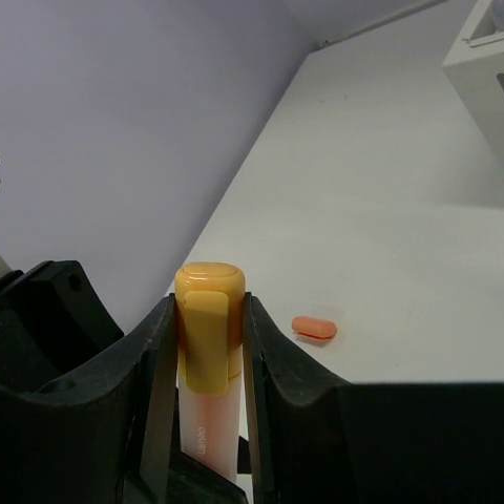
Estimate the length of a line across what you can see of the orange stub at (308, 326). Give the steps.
True size: about 4.3 cm
Edges: (292, 324), (336, 331)
Apparent size = sqrt((336 - 292)^2 + (331 - 324)^2) = 45 px
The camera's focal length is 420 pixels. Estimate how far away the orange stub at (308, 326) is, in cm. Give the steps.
Distance = focal length * true size / apparent size = 420 * 4.3 / 45 = 40.1 cm
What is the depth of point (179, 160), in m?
0.700
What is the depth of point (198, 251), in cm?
64.3
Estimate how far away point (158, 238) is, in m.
0.706
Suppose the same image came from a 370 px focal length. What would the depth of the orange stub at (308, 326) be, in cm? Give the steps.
Distance = focal length * true size / apparent size = 370 * 4.3 / 45 = 35.4 cm
